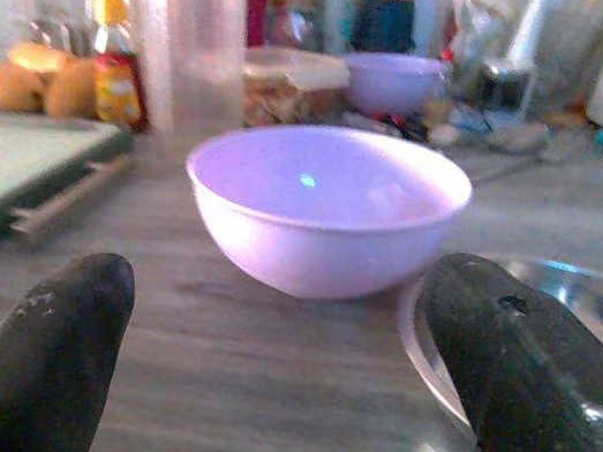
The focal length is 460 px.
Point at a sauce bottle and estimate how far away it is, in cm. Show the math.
Position in the image: (119, 93)
Endpoints: (95, 57), (133, 51)
Apparent span = √((133 − 95)² + (57 − 51)²) = 38 px
Physical span ≈ 3.8 cm
Distance from the camera = focal length × physical span ÷ apparent span = 460 × 3.8 ÷ 38 = 46.0 cm
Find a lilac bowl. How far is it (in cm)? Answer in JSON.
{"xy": [326, 212], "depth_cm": 28.6}
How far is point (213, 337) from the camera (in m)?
0.217
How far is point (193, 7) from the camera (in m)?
0.358
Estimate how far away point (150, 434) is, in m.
0.170
